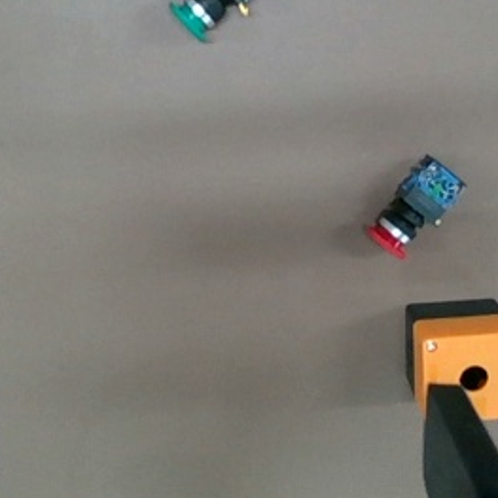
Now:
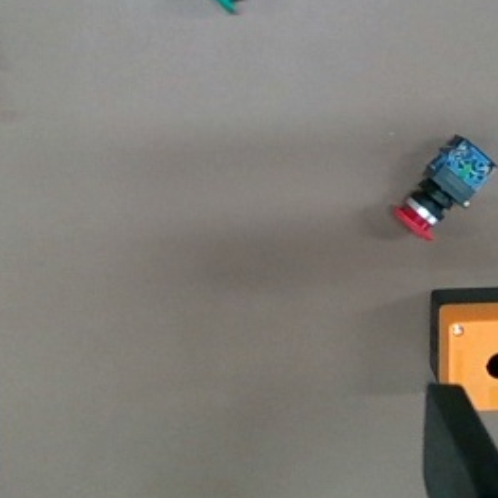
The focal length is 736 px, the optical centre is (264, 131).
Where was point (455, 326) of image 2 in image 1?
[428, 342]
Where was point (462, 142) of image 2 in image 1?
[433, 163]
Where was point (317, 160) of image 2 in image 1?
[291, 182]
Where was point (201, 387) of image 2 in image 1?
[184, 404]
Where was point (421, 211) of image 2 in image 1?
[393, 230]
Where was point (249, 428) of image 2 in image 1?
[232, 443]
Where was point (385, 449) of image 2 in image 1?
[365, 459]
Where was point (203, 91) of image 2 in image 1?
[178, 119]
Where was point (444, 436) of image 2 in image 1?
on the gripper
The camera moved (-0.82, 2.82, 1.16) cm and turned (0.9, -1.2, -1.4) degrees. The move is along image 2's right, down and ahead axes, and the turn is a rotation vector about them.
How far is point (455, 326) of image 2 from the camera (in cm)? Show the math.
Match in image 1: (428, 342)
Lens distortion: small
With the camera's turn undone = (428, 342) rotated by (-0.9, 1.2, 1.4) degrees = (440, 360)
Parallax in y = 360 − 326 = 34 px
Pixels from centre = 360 − 131 = 229 px
Depth = (focal length × move down − pixels from centre × move ahead) ÷ parallax = (736 × 2.82 − 229 × 1.16) ÷ 34 = (2075.52 − 265.64) ÷ 34 = 1809.88 ÷ 34 = 53.2 cm
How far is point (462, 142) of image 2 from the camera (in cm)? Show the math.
Match in image 1: (433, 163)
Lens distortion: small
With the camera's turn undone = (433, 163) rotated by (-0.9, 1.2, 1.4) degrees = (448, 179)
Parallax in y = 179 − 142 = 37 px
Pixels from centre = 179 − 131 = 48 px
Depth = (focal length × move down − pixels from centre × move ahead) ÷ parallax = (736 × 2.82 − 48 × 1.16) ÷ 37 = (2075.52 − 55.68) ÷ 37 = 2019.84 ÷ 37 = 54.6 cm
